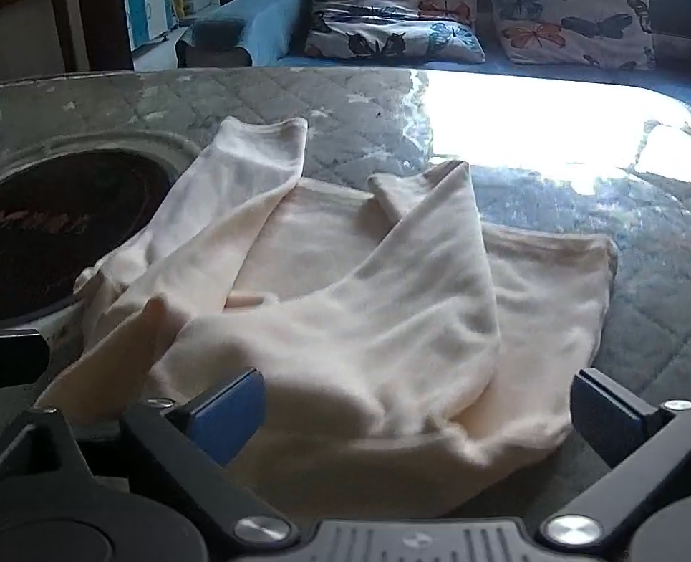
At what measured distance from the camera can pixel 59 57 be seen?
7.464 ft

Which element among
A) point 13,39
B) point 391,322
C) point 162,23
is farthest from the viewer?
point 162,23

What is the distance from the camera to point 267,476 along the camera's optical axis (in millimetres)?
183

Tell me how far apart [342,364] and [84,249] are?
0.746ft

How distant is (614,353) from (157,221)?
0.933ft

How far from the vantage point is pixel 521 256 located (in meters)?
0.302

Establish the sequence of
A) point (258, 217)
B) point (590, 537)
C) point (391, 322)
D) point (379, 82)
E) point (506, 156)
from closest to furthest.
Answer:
1. point (590, 537)
2. point (391, 322)
3. point (258, 217)
4. point (506, 156)
5. point (379, 82)

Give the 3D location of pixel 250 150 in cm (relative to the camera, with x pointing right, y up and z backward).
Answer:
(-7.6, 10.1, -40.9)

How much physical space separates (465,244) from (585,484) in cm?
14.4

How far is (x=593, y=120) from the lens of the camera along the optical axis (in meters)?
0.459

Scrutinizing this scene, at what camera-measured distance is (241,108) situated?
50.4cm

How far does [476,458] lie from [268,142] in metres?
0.328

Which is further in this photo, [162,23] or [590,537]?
[162,23]

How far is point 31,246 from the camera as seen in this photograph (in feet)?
1.139

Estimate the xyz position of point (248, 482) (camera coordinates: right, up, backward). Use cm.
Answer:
(-3.7, -7.3, -18.4)

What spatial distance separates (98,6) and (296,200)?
2555 millimetres

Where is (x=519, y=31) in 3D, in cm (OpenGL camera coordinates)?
(59.1, 87.0, -164.1)

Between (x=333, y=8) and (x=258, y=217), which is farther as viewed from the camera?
(x=333, y=8)

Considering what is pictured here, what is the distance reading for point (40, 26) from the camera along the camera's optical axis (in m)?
2.147

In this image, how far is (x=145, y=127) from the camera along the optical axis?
1.598 ft

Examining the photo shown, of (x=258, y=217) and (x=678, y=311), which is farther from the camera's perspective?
(x=258, y=217)

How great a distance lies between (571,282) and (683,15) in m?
2.011

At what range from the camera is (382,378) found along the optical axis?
0.214 meters
